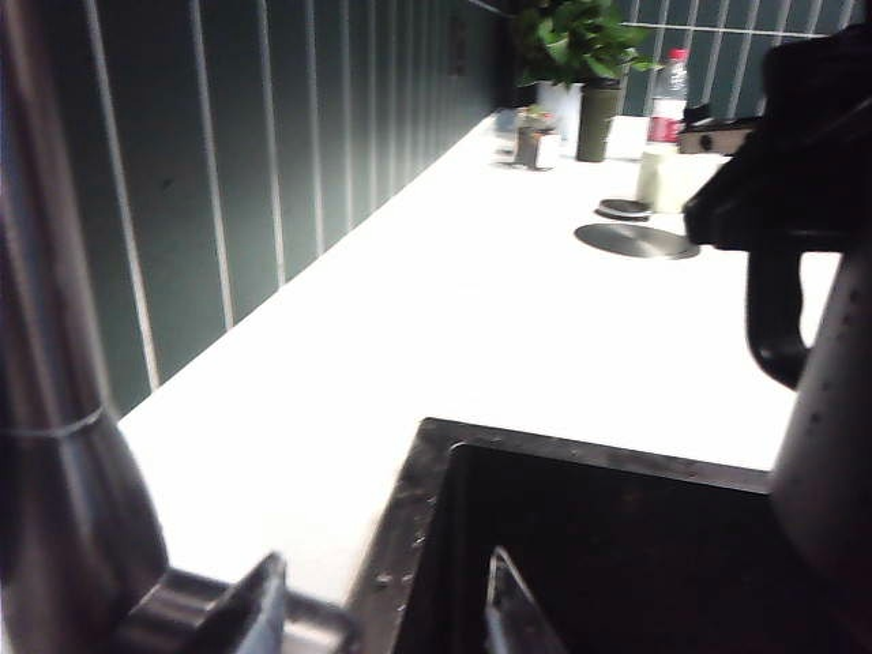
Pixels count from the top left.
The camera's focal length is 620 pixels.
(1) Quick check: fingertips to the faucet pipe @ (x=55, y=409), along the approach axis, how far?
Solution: 5 cm
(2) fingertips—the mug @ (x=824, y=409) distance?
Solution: 9 cm
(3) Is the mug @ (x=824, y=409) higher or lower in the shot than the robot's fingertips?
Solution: Higher
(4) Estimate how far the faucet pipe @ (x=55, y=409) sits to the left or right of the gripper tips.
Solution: Left 8 cm
